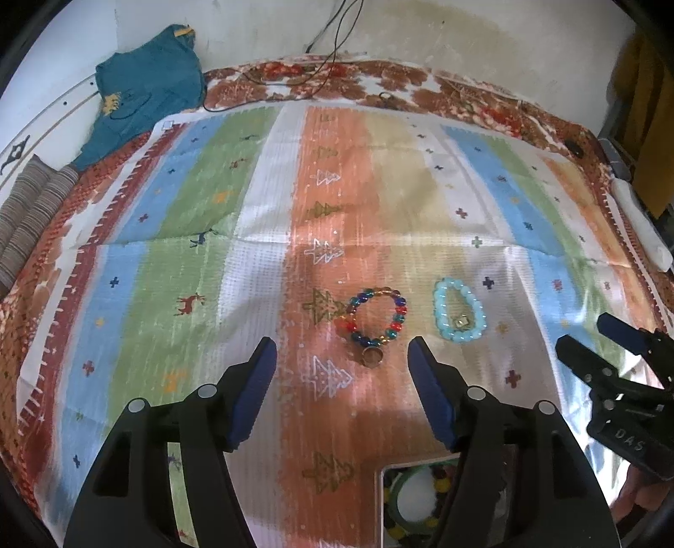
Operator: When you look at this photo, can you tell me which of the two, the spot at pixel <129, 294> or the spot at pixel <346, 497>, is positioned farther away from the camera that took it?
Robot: spot at pixel <129, 294>
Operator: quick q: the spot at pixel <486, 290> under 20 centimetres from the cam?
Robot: no
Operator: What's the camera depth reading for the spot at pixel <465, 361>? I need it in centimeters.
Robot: 22.3
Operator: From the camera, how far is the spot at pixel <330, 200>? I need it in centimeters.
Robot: 32.3
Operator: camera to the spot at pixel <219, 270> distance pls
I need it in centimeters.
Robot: 25.1
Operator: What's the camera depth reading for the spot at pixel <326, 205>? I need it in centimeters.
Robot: 31.7
